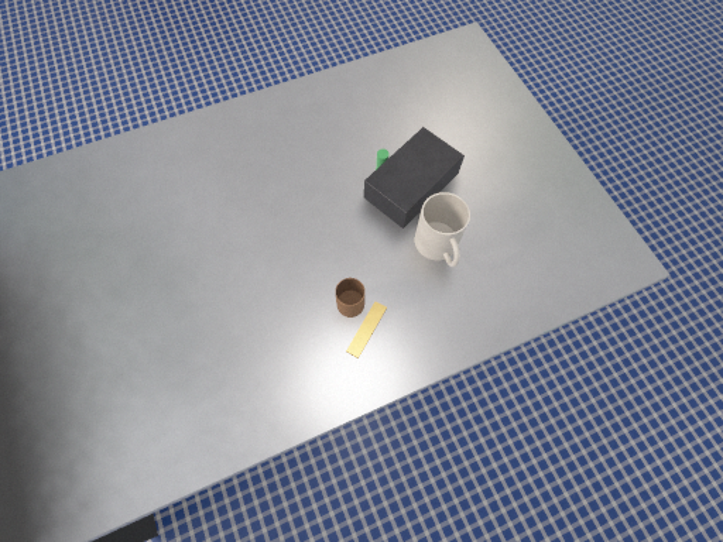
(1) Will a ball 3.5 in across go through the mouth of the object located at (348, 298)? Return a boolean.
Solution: False
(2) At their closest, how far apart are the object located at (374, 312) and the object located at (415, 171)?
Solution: 6.3 in.
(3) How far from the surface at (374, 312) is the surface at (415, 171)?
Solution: 11.0 in.
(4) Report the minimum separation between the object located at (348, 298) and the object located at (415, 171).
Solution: 6.2 in.
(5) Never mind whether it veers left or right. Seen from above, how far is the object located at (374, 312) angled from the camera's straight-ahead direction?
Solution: 29 degrees.
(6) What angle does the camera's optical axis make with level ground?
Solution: 67 degrees.
